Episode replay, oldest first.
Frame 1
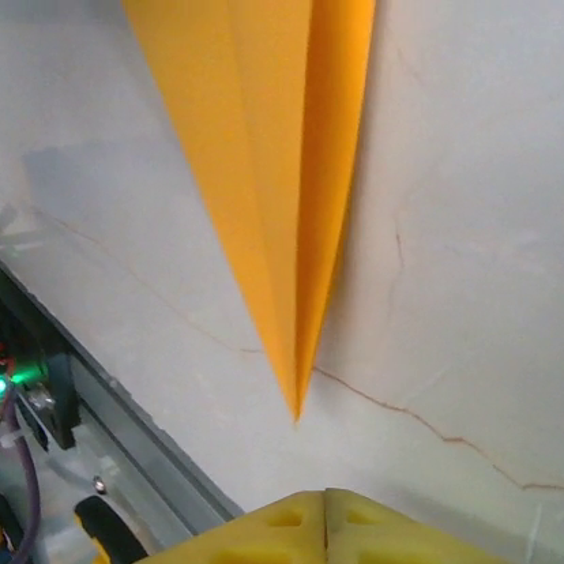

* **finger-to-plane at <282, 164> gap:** 60 mm
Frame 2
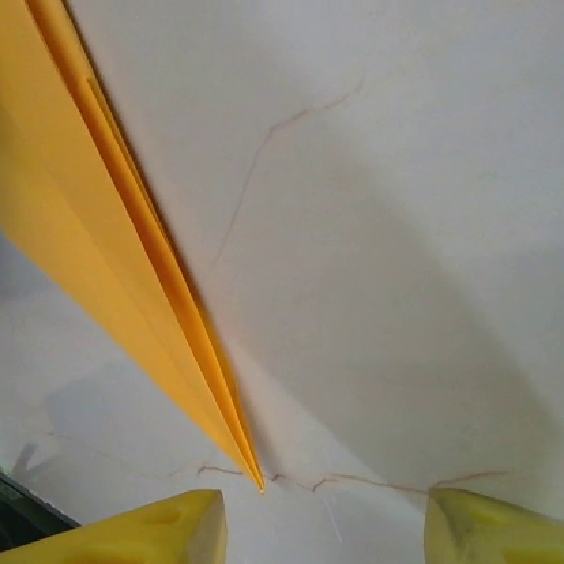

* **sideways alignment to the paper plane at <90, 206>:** Left 60 mm
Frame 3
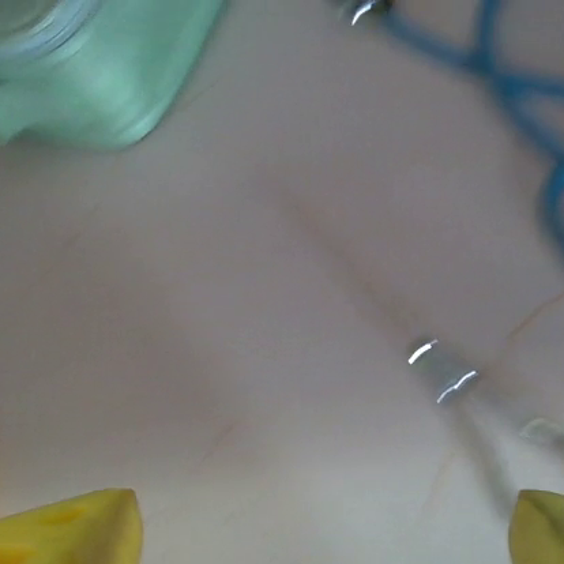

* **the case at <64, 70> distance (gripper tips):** 298 mm
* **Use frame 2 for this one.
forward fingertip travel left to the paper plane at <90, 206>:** 65 mm
